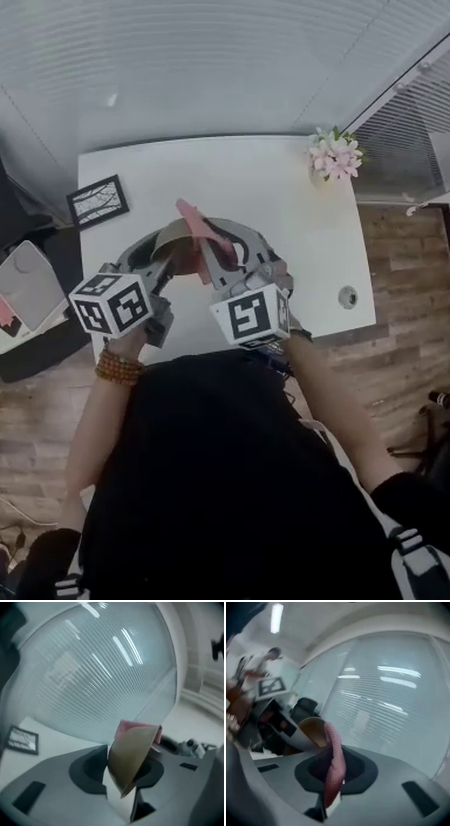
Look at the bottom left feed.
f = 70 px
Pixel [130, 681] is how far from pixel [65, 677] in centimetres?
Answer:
approximately 43.0 cm
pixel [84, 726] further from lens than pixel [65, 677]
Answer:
yes
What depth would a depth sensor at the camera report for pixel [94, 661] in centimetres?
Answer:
approximately 30.7 cm
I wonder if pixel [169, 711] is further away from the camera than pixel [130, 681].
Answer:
yes
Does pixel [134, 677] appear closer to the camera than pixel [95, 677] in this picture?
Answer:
no
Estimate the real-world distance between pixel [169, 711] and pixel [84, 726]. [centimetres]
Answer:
approximately 179.6 cm
